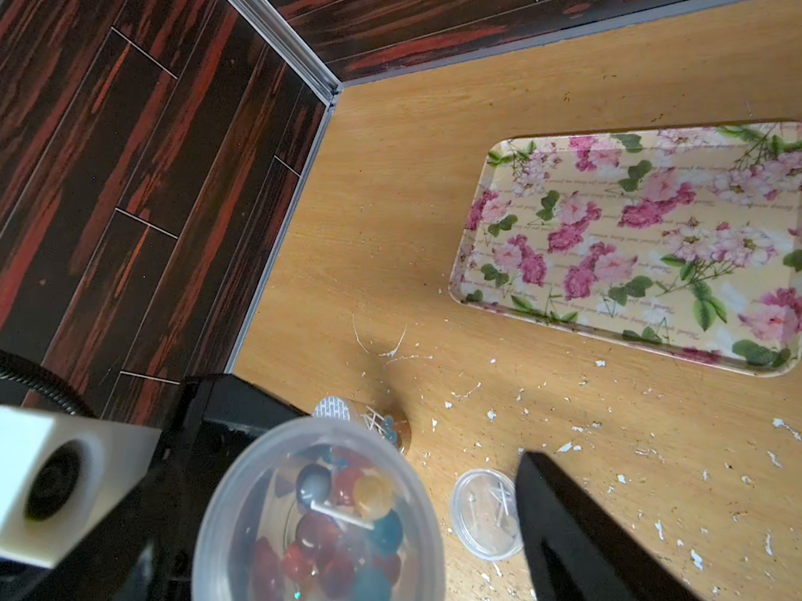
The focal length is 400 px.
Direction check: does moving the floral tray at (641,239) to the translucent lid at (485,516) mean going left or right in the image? left
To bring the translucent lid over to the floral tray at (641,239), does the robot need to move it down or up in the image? up
